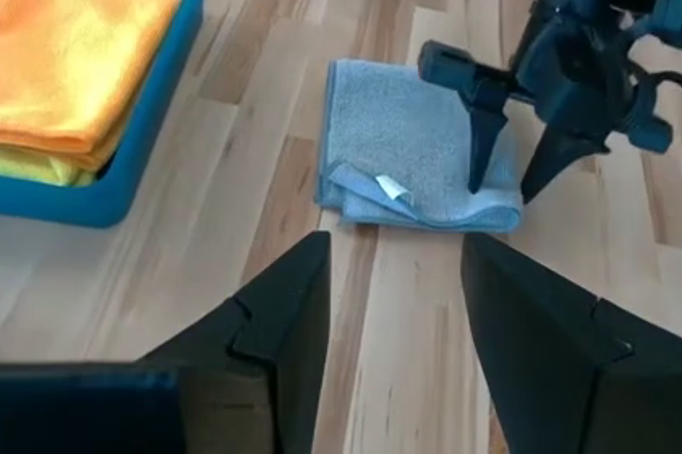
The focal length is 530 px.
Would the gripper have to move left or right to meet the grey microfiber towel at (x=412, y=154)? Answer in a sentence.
That's right.
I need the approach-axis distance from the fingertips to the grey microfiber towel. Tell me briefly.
About 30.4 cm.
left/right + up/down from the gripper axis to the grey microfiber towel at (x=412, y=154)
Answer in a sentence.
You'd move 3.3 cm right and 8.0 cm down.
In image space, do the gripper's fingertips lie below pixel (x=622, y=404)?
No.
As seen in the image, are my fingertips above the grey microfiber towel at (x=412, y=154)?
No.
